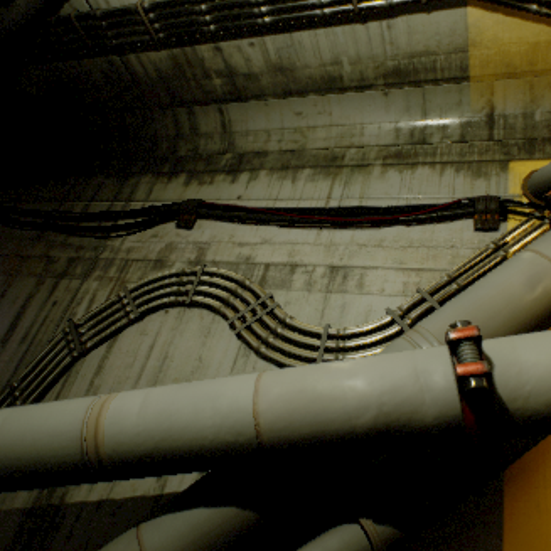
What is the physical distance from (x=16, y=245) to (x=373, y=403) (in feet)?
17.3

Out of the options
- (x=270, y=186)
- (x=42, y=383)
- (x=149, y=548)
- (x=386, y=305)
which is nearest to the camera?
(x=149, y=548)

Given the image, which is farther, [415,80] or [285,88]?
[285,88]

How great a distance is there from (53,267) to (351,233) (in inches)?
131

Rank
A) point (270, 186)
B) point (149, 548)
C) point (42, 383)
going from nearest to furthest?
point (149, 548)
point (42, 383)
point (270, 186)

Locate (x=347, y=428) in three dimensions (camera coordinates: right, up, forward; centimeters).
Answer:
(37, -77, 277)

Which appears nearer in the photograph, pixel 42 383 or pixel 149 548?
pixel 149 548

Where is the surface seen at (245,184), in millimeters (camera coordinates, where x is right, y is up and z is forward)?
(-322, 1014, 5881)

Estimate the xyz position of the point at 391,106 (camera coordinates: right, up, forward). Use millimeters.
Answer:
(1235, 1788, 5557)

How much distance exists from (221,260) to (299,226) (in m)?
0.83

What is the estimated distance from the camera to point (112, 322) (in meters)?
5.17

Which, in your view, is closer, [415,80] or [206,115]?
[415,80]

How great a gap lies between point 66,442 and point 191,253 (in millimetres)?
2636

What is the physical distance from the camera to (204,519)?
10.3 ft

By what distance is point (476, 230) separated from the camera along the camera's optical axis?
15.0 ft

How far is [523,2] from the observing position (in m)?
4.30

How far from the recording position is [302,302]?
4726mm

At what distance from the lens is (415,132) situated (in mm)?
5497

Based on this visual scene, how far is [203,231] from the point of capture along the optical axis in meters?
5.64

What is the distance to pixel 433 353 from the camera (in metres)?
2.82

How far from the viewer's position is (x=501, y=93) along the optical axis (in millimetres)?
5111

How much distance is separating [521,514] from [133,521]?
8.67 ft

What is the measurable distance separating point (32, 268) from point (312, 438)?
4484mm
